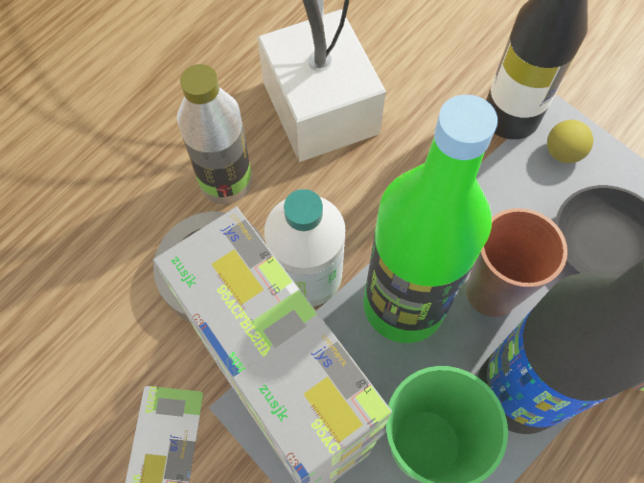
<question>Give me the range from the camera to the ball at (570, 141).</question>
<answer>The estimated depth of the ball at (570, 141) from the camera is 656 mm.</answer>
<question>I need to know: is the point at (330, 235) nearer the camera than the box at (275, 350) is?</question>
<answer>no</answer>
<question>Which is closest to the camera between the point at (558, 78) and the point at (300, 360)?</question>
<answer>Between the point at (300, 360) and the point at (558, 78), the nearer to the camera turns out to be the point at (300, 360).</answer>
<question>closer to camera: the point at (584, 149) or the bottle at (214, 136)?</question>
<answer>Comparing the point at (584, 149) and the bottle at (214, 136), the smaller distance from the camera belongs to the bottle at (214, 136).</answer>
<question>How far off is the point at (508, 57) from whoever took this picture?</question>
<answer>The range from the camera to the point at (508, 57) is 618 mm.</answer>
